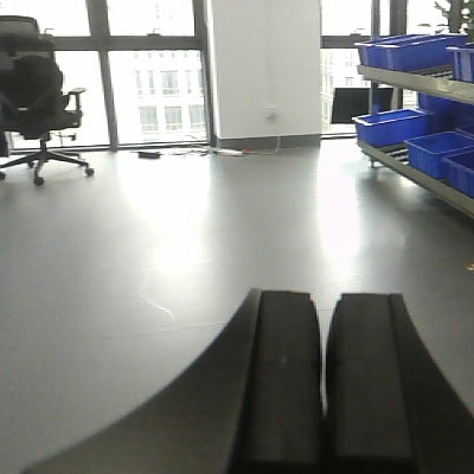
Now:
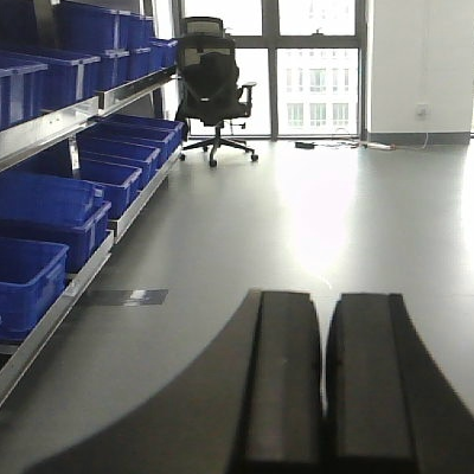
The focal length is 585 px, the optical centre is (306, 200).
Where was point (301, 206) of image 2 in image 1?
[145, 224]
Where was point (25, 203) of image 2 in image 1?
out of view
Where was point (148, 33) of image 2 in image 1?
out of view
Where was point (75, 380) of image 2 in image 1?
out of view
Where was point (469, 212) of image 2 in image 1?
[323, 217]
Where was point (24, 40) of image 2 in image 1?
out of view
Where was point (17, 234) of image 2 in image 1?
out of view
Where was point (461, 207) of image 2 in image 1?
[314, 213]
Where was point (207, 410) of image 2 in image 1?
on the gripper
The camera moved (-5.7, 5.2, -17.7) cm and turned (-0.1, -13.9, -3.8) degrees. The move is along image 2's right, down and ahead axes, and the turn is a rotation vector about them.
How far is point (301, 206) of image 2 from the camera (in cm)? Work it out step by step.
In image 1: (145, 224)
Lens distortion: small
With the camera's turn undone = (145, 224) rotated by (0.1, 13.9, 3.8) degrees = (290, 216)
Parallax in x = 290 - 301 = -11 px
Pixels from centre = 290 - 306 = -16 px
Depth = (focal length * move right - pixels from centre * move ahead) / parallax = (585 * (-5.7) - (-16) * (-17.7)) / (-11) = (-3334.5 - 283.2) / (-11) = -3617.7 / (-11) = 328.9 cm
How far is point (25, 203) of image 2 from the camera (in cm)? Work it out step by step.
In image 1: out of view, so can't triangulate
Depth ≈ 188.4 cm
